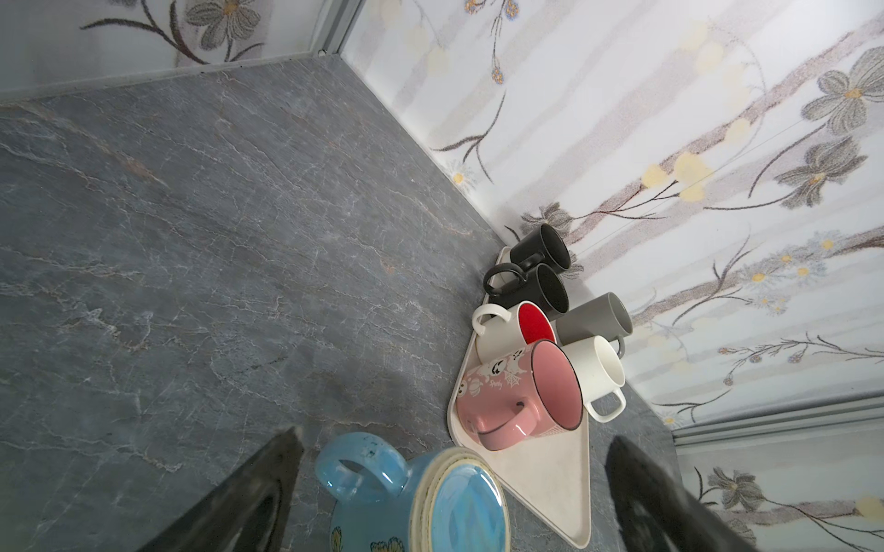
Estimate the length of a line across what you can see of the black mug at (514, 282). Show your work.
Actual size ≈ 13.4 cm
Edges: (485, 275), (567, 297)
Size in the image = √((567 − 485)² + (297 − 275)²) = 85 px
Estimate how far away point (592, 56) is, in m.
0.476
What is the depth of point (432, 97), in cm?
56.9
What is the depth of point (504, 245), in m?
0.636
